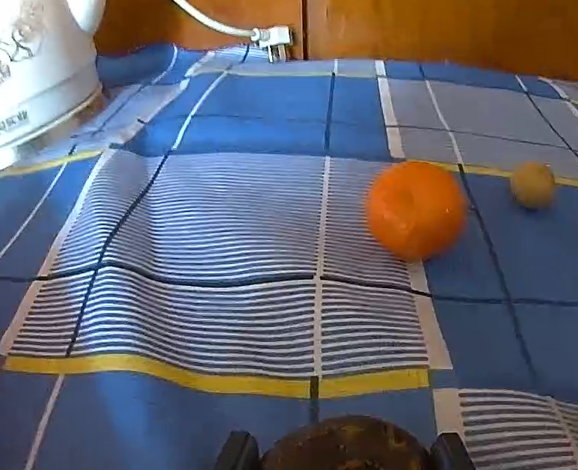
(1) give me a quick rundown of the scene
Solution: A table is covered with a blue, white and yellow patterned cloth, with an orange citrus fruit and a small tan round item on the right. Part of a white appliance is at the upper left, and a white cable with a plug lies at the back near a brown wooden surface. A dark rounded object, probably part of the gripper, pokes in at the bottom edge.
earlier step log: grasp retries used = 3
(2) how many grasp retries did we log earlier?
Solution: 3 retries
(3) Depth-wise, the white kettle seen at <6, 63> or pixel <408, 68>: which comes first? Answer in a sentence.
Solution: Out of the white kettle seen at <6, 63> and pixel <408, 68>, closest to the camera is the white kettle seen at <6, 63>.
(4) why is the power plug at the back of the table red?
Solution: It isn't red, the plug is white.
(5) How much is the distance from the white kettle seen at <6, 63> to the small tan-green fruit seen at <532, 185>? (in cm) Answer in a sentence.
Solution: The vector from the white kettle seen at <6, 63> to the small tan-green fruit seen at <532, 185> has a length of 34.6 cm.
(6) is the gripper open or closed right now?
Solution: can't tell, jaws mostly out of frame
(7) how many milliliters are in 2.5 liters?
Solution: 2.5 liters is 2500 milliliters.
